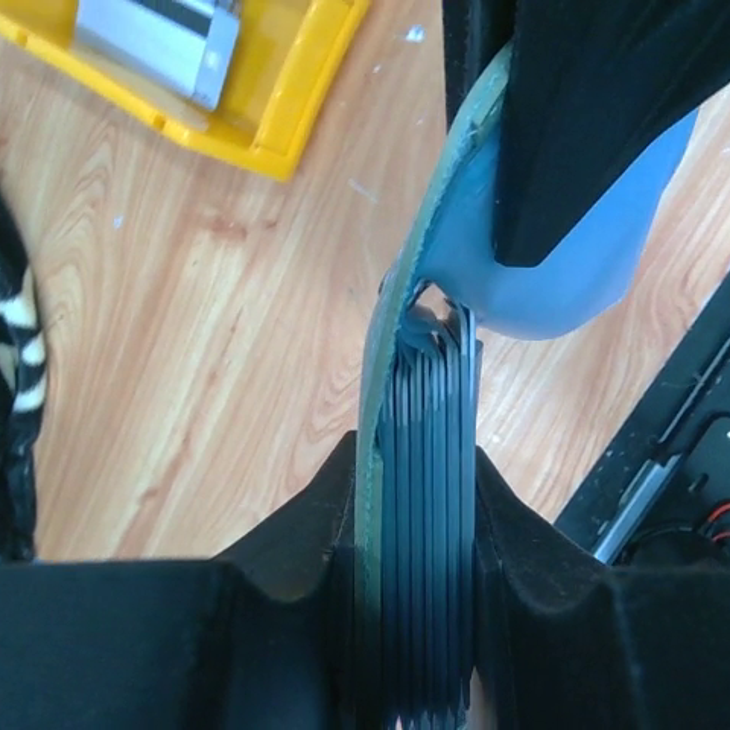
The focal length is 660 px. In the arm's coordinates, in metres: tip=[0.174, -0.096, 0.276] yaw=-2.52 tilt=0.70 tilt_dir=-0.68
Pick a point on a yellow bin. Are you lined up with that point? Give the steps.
Yellow bin: at (260, 143)
Spot straight below the gripper: (525, 317)
Offset right in the image ≈ -0.146 m
Offset up in the image ≈ 0.097 m
Image right, in the arm's axes = (cos(yaw), sin(yaw)) = (cos(-2.52), sin(-2.52)) = (-0.813, -0.582)
Image up, in the arm's axes = (-sin(yaw), cos(yaw)) = (0.582, -0.813)
Move = offset right × image right + offset up × image up = -0.146 × (-0.813, -0.582) + 0.097 × (0.582, -0.813) = (0.175, 0.006) m
Goal = tip + move = (0.174, -0.096) + (0.175, 0.006) = (0.349, -0.090) m
Length of the move = √(0.175² + 0.006²) = 0.175 m
Lined up (within 0.02 m)? 0.175 ≥ 0.02, so no
